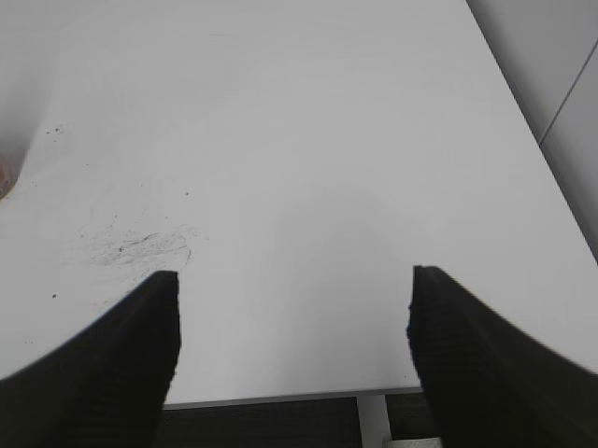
**Question:** How far apart are the spot at (534, 355) and the spot at (17, 258) in real space, point to point? I need it in centimetres. No need to be exact.
**Answer:** 43

**Question:** how far away is the spot at (263, 88) from the spot at (246, 24)
I need it in centimetres. No need to be exact.
**Answer:** 12

**Question:** How far off is the spot at (530, 105) from the spot at (548, 364)? I need it in centimetres. No need to be exact.
**Answer:** 51

**Question:** From where this photo was taken, how far away is the spot at (263, 88)? I need it in centimetres. No need to be exact.
**Answer:** 51

**Question:** Looking at this photo, is the spot at (534, 355) or the spot at (246, 24) farther from where the picture was taken?
**Answer:** spot at (246, 24)

**Question:** Distance of the spot at (212, 111) from the lens? I need it in centimetres. No need to be exact.
**Answer:** 50

**Question:** Guess how far the spot at (548, 364) is from the lens. I need it in centimetres. No need to be exact.
**Answer:** 8

